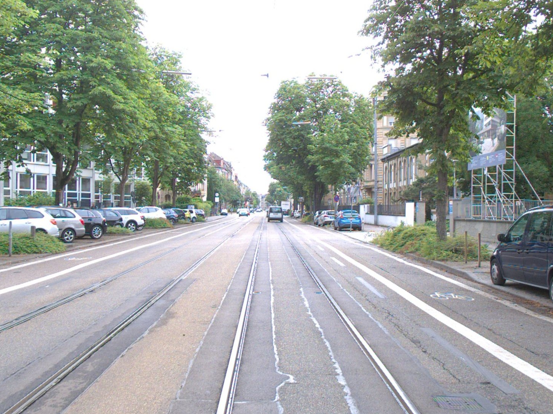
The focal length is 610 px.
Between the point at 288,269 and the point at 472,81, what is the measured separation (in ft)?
31.2

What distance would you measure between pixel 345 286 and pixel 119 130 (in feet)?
69.3

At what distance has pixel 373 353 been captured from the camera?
6.54 m

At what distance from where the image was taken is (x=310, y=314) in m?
9.09

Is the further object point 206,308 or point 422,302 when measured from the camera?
point 422,302

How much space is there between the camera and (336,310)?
939 centimetres

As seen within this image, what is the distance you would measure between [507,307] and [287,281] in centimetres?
452

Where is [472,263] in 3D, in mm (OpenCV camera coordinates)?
(5711, 1555, 17816)

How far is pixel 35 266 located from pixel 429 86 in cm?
1470

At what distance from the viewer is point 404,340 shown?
7.21 m

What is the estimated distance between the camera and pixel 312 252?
2182 centimetres

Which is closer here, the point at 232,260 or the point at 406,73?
the point at 232,260

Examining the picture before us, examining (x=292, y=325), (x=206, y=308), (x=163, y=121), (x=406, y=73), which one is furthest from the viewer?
(x=163, y=121)

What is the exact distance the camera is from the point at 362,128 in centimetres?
7101

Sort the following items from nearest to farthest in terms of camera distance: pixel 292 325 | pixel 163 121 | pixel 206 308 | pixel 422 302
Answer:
pixel 292 325 → pixel 206 308 → pixel 422 302 → pixel 163 121

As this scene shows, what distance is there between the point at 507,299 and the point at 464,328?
3.68 m

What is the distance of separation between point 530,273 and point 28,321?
9405 mm

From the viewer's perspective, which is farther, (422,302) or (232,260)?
(232,260)

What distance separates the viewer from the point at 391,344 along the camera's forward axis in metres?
7.02

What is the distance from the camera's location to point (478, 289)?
1285 centimetres

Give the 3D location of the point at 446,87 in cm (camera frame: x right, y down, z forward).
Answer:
(590, -397, 2131)

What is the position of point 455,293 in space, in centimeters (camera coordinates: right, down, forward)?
(350, 161, 1201)

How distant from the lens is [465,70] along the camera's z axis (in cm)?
2030
